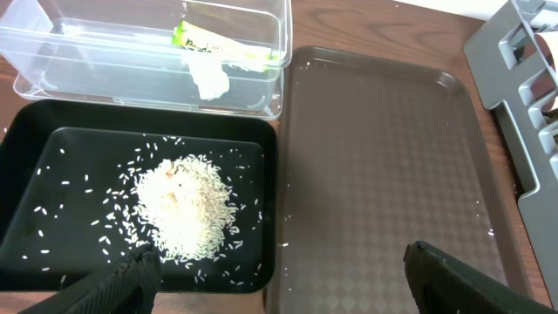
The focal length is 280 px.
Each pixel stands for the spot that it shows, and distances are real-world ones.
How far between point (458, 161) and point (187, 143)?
374 millimetres

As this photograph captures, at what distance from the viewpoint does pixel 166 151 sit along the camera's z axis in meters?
0.338

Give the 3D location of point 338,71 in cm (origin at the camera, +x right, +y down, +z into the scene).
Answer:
(9.1, -13.6, 44.6)

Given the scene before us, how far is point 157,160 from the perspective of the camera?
0.330 m

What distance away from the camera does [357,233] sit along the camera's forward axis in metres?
0.330

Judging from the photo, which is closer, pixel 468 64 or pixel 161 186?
pixel 161 186

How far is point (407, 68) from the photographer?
1.534 ft

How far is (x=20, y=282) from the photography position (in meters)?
0.256

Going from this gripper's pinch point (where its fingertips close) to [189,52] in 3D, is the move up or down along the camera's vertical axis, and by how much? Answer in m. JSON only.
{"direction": "up", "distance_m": 0.140}

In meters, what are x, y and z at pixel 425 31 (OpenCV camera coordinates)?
(0.276, -0.239, 0.535)

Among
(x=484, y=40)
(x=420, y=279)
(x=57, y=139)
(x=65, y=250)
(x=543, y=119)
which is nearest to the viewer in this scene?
(x=420, y=279)

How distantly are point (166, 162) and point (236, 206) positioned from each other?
0.097m

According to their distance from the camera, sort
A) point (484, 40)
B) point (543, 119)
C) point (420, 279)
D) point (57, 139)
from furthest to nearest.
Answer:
point (484, 40), point (543, 119), point (57, 139), point (420, 279)

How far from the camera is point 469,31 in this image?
0.559 metres

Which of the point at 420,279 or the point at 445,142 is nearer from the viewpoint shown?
the point at 420,279

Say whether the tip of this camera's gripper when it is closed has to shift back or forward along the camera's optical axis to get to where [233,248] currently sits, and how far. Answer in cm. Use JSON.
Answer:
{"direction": "forward", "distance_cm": 20.6}

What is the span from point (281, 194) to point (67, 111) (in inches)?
10.22

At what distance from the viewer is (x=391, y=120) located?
1.369 ft

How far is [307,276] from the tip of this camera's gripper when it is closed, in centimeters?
22.6

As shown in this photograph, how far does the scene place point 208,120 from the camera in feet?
1.093

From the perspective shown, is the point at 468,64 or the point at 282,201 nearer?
the point at 282,201

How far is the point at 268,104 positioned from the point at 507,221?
1.149 feet

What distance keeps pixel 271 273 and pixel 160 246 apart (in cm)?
11.8

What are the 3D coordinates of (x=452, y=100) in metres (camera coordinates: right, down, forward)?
(0.280, -0.093, 0.459)

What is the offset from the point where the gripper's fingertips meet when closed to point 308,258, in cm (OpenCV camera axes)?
(3.0, 7.6, 21.3)

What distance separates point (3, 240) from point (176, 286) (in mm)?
170

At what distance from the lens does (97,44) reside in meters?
0.277
